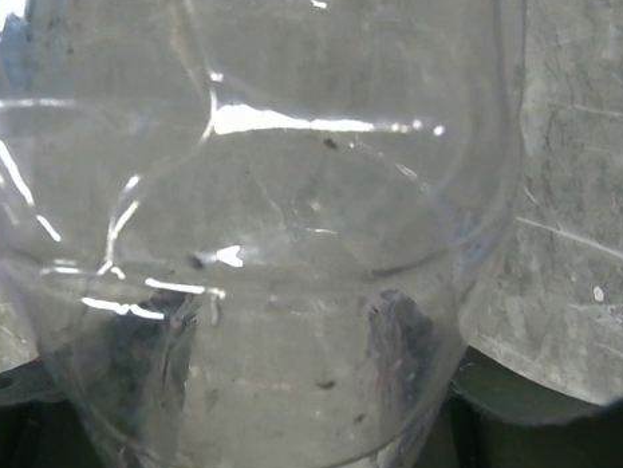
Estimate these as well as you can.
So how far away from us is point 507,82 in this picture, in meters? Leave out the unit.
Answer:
0.337
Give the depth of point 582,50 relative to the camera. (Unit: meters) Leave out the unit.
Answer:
0.320
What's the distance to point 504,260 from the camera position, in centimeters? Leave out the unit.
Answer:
32.9
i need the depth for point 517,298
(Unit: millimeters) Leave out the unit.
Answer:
324
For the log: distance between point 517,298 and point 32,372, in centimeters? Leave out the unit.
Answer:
29.5
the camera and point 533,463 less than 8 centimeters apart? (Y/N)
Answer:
Y
